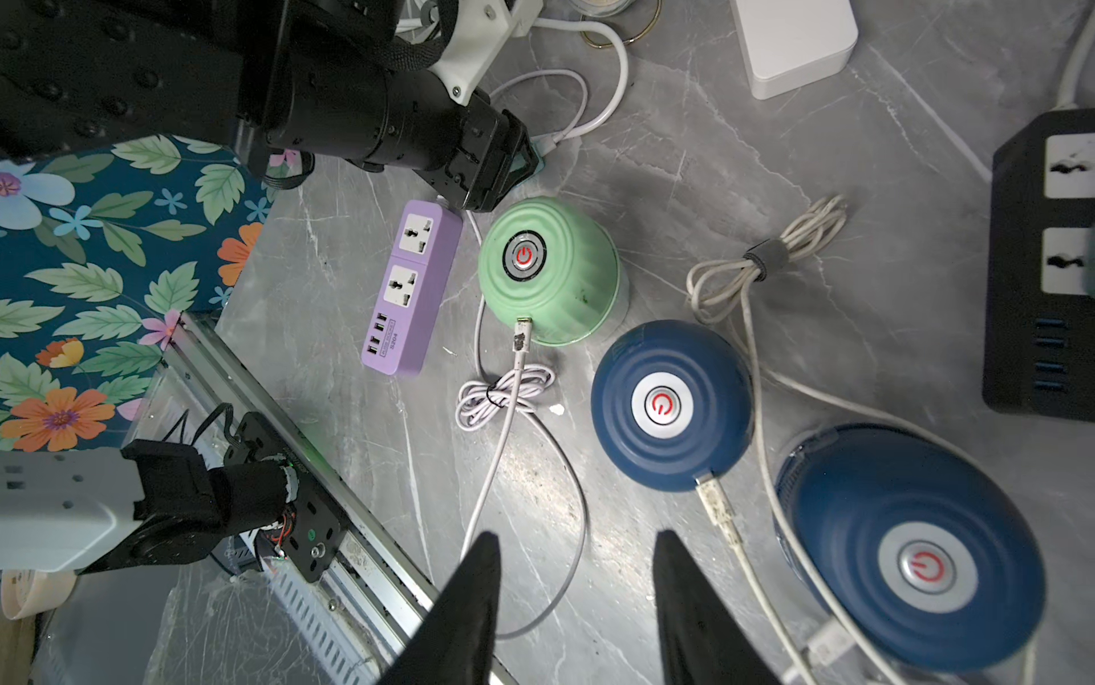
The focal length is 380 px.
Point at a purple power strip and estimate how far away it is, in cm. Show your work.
Pixel: (411, 297)
Edge pixels: (383, 279), (442, 297)
Span in the image = sqrt((442 - 383)**2 + (297 - 279)**2) = 62 px
Physical span ~ 6.0 cm
Depth = focal length * physical span / span in the image = 380 * 6.0 / 62 = 36.8 cm
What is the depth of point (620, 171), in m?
0.336
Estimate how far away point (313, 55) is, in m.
0.167
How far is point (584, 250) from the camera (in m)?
0.224
